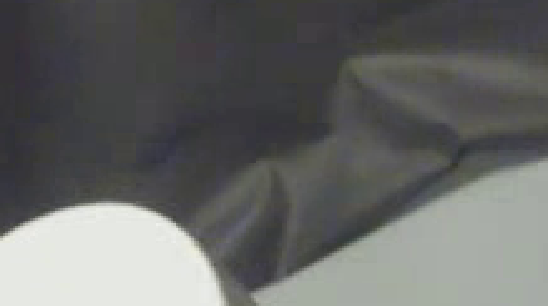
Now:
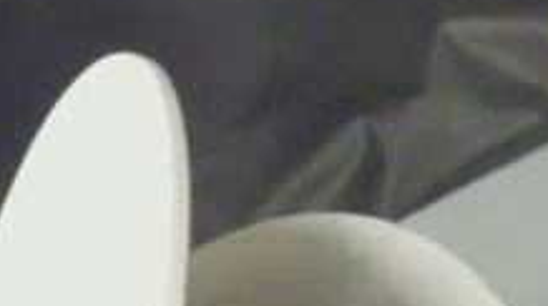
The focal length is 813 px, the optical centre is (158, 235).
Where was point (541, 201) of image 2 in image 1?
[450, 247]
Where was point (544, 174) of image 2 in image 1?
[456, 218]
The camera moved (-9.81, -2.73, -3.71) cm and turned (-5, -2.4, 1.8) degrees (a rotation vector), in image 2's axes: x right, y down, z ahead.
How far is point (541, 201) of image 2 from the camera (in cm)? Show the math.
Match in image 1: (450, 247)
Lens distortion: too large to triangulate
Depth by eye ≈ 94.4 cm
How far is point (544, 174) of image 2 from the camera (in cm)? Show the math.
Match in image 1: (456, 218)
Lens distortion: too large to triangulate
Depth by eye ≈ 97.5 cm
